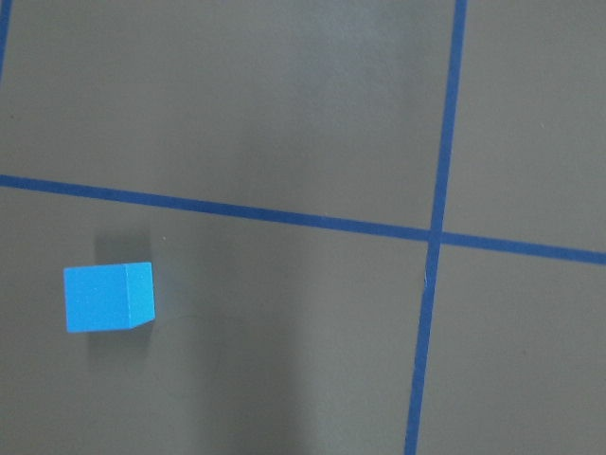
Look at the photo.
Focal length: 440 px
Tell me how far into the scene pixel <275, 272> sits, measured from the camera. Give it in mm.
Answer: 375 mm from the camera.
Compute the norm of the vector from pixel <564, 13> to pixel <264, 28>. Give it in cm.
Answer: Just about 25.6 cm.
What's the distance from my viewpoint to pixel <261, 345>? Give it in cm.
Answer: It's about 37.5 cm away.
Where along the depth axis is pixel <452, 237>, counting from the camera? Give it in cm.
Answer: Around 37.0 cm.
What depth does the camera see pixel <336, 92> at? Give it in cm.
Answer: About 37.6 cm.
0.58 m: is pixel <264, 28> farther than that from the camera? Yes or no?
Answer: No.
